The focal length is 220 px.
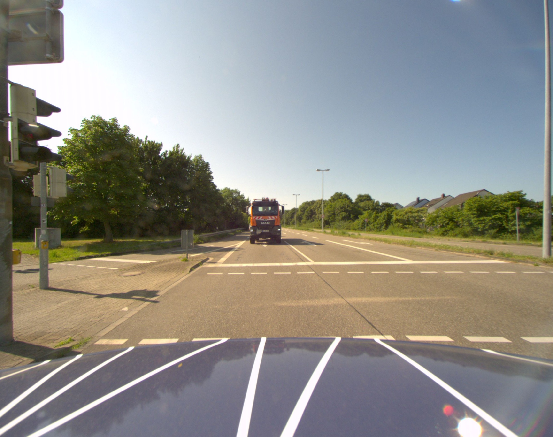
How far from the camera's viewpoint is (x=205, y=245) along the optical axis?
18458mm

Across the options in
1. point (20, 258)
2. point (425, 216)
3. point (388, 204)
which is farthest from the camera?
point (388, 204)

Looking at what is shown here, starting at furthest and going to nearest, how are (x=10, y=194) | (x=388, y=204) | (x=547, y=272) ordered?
(x=388, y=204) > (x=10, y=194) > (x=547, y=272)

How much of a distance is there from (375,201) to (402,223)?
121 ft

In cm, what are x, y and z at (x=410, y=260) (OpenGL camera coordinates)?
(565, -178, -963)

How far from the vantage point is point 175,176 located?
26.2m

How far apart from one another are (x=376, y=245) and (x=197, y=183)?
924 inches

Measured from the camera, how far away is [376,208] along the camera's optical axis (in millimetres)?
73343

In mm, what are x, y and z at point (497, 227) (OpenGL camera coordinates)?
(22285, -951, -23662)

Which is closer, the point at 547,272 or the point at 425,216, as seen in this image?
the point at 547,272

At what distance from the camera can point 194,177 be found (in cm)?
2996

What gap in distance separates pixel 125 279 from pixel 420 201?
95274 mm

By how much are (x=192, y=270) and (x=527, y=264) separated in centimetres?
1141

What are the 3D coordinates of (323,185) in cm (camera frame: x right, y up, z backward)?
(741, 527, -3656)

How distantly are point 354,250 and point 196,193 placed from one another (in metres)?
22.3

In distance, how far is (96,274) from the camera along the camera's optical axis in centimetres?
748

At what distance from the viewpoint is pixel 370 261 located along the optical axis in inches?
370

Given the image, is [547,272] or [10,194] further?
[10,194]

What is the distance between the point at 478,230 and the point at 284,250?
24.6m

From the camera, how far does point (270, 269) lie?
26.0 ft

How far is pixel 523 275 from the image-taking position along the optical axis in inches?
269

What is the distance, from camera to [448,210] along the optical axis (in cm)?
3162
